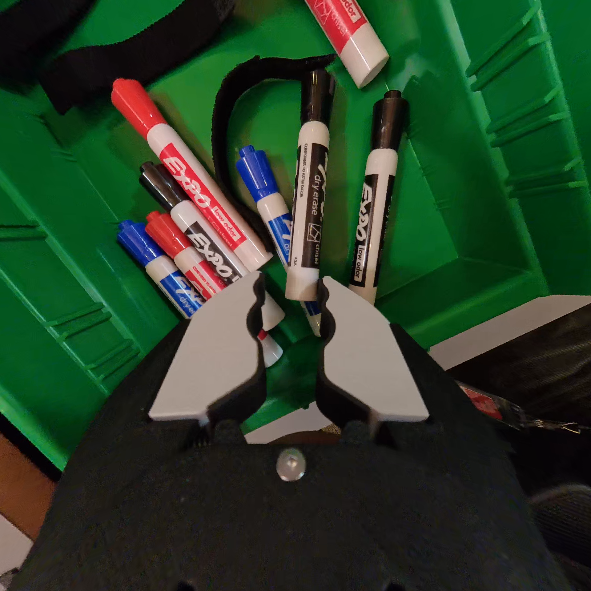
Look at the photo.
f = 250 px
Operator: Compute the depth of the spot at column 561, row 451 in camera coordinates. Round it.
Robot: Roughly 0.26 m.
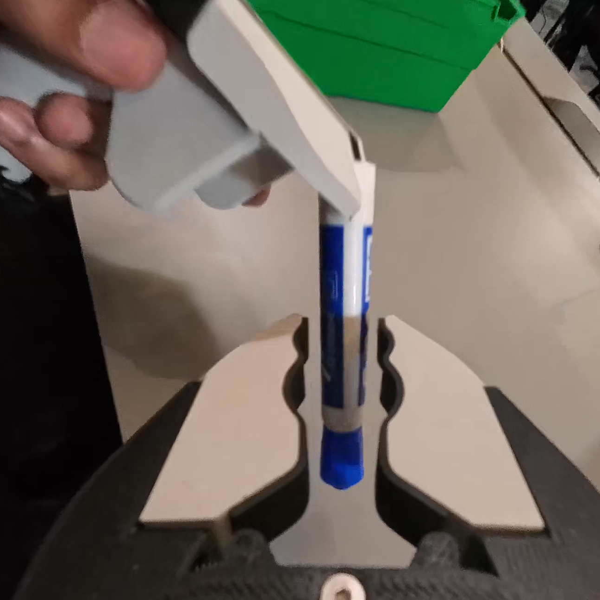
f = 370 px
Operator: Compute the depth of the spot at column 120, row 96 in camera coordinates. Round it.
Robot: Roughly 0.11 m.
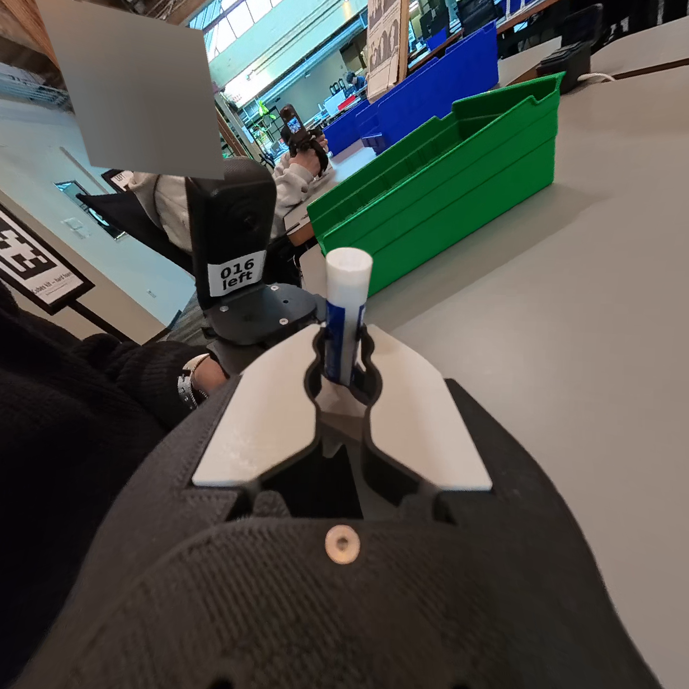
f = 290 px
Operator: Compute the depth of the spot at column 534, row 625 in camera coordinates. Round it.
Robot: Roughly 0.04 m.
